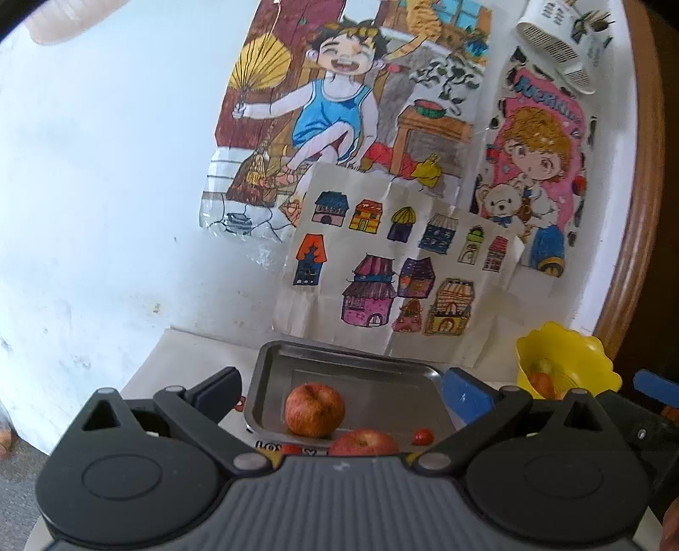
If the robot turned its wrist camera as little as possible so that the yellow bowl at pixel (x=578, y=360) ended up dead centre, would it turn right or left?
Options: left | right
right

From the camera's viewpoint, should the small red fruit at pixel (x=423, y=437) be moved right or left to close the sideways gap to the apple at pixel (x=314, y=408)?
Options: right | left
left

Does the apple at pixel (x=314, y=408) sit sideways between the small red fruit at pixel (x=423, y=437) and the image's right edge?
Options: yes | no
no

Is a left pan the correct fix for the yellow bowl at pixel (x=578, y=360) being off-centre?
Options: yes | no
no

